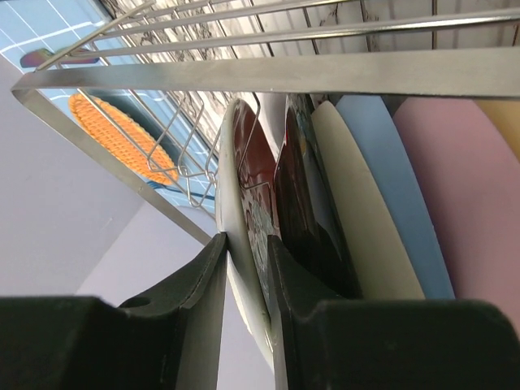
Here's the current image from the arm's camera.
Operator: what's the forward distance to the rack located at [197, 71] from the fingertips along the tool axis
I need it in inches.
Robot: Approximately 0.7 in.
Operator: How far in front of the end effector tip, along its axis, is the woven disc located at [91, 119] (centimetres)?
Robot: Roughly 30.4 cm ahead of the tips.
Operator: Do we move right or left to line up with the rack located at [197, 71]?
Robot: That's left.
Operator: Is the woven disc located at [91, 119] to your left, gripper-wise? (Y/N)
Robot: Y
